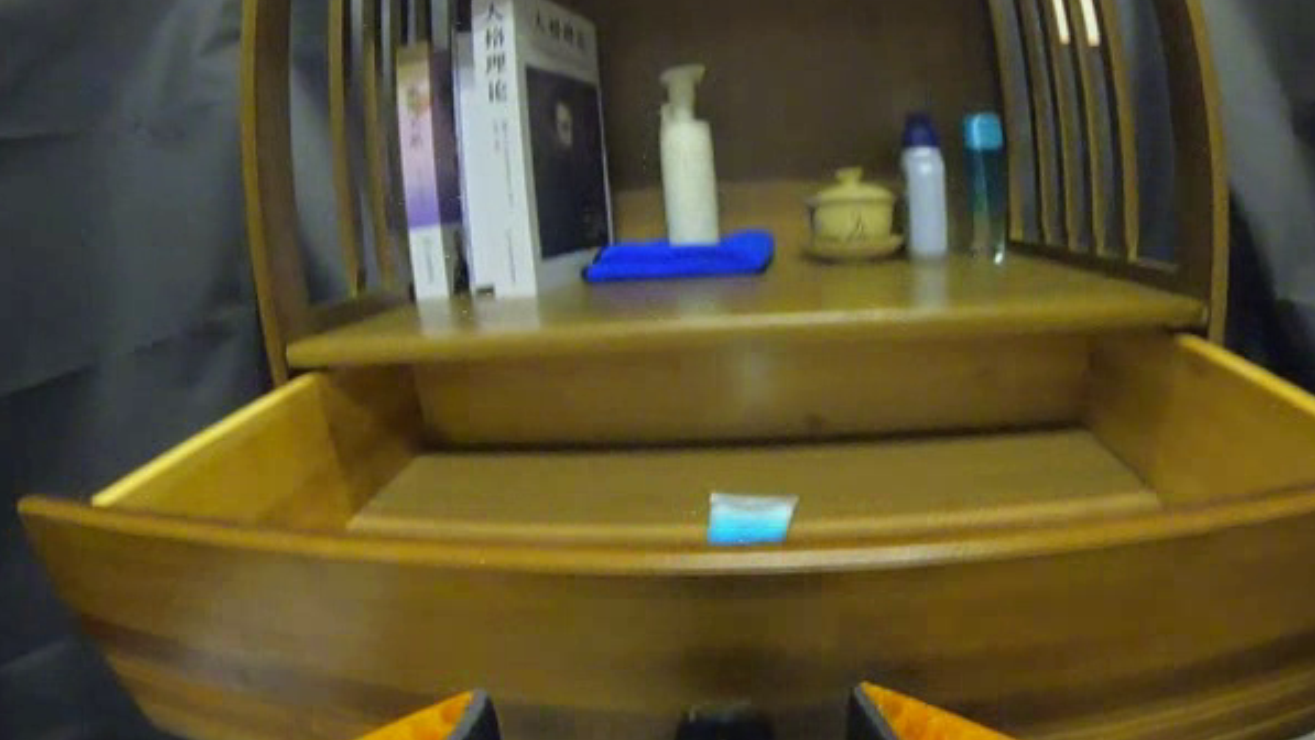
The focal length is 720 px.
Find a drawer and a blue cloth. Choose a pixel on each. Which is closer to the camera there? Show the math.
Drawer: at (758, 633), depth ≈ 16.2 cm
Blue cloth: at (681, 256), depth ≈ 53.7 cm
Comparison: 16.2 < 53.7
Closer to the camera: drawer
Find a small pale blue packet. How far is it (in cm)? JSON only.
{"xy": [752, 518], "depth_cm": 36.8}
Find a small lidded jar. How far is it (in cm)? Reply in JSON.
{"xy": [851, 214], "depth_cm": 52.9}
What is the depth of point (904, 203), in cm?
54.7
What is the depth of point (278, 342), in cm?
37.7
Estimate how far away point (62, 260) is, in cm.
65.4
